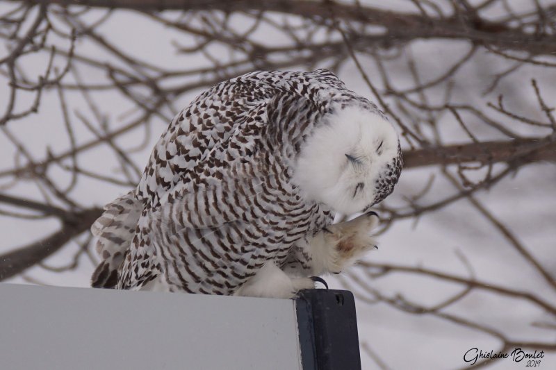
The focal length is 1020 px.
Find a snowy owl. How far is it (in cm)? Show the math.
Pixel: (252, 190)
Edges: (94, 273), (390, 123)
Apparent span = sqrt((390 - 94)^2 + (273 - 123)^2) = 332 px
Real span: about 43.0 cm
Depth = focal length * real span / apparent span = 1020 * 43.0 / 332 = 132.1 cm
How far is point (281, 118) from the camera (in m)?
1.296
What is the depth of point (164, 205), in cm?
133.1
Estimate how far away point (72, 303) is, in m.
1.028
